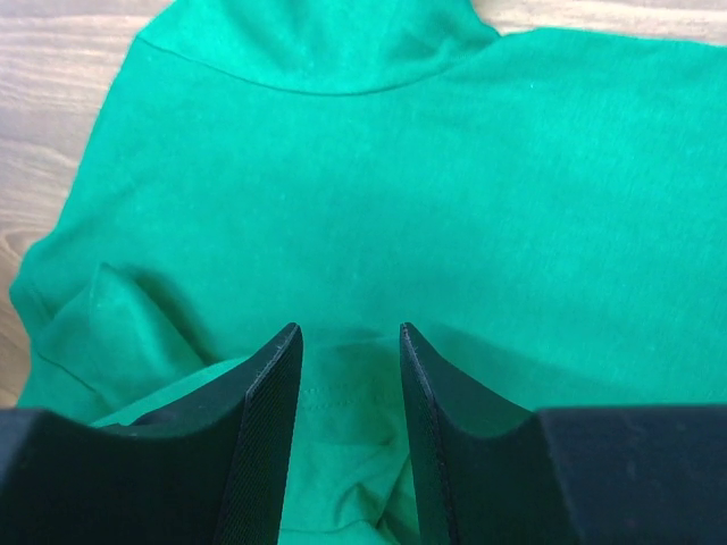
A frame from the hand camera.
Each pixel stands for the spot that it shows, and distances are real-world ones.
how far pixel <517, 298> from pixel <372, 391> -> Roughly 2.5 inches.
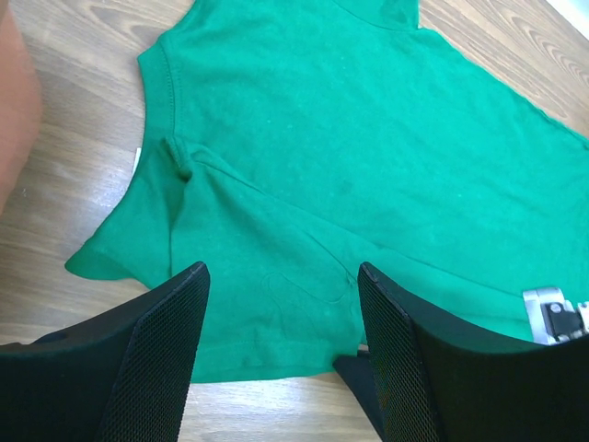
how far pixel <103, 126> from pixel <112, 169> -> Roughly 1.2 inches.
